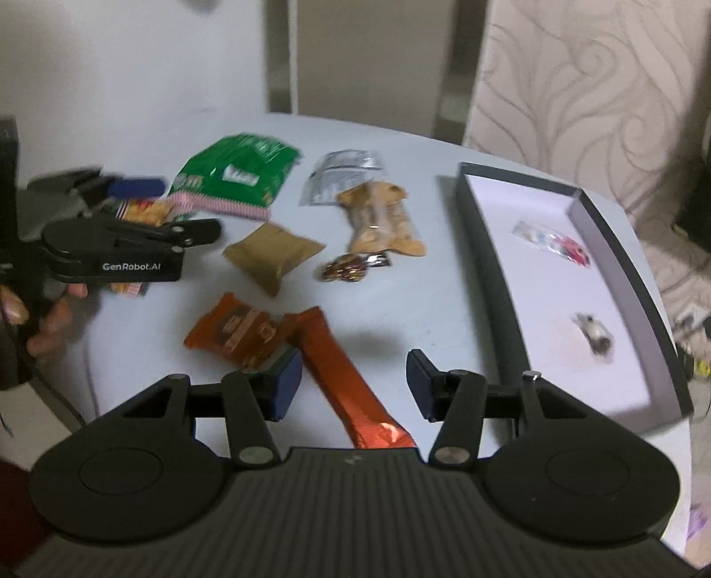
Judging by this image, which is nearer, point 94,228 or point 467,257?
point 94,228

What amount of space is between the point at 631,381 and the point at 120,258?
14.92 inches

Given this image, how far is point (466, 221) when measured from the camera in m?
0.32

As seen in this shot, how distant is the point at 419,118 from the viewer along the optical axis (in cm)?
52.2

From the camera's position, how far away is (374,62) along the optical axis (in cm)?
47.6

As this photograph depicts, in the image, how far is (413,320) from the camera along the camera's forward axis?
24.5 centimetres

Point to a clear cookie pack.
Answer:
(382,218)

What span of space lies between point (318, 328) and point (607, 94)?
59.7 cm

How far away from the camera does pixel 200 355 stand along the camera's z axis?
210 millimetres

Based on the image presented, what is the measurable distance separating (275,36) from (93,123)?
0.36 metres

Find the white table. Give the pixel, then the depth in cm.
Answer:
(427, 311), 25.0 cm

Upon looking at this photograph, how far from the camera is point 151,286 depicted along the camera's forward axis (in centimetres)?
24.8

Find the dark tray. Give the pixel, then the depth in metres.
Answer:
[631,285], 0.245 metres

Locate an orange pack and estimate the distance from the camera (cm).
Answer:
(236,331), 20.7 cm

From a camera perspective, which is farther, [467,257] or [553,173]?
[553,173]

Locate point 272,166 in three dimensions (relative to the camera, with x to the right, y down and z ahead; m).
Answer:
(-0.083, -0.115, 0.323)

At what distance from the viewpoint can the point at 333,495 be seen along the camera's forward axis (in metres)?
0.05

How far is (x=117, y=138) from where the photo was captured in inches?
18.07

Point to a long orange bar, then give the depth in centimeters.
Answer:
[342, 378], 20.0 centimeters

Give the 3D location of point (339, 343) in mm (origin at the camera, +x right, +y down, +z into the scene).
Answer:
(-9, 45, 228)

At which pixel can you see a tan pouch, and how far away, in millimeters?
(271, 256), 253 millimeters

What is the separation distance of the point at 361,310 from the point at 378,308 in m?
0.01

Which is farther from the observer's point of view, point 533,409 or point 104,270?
point 104,270
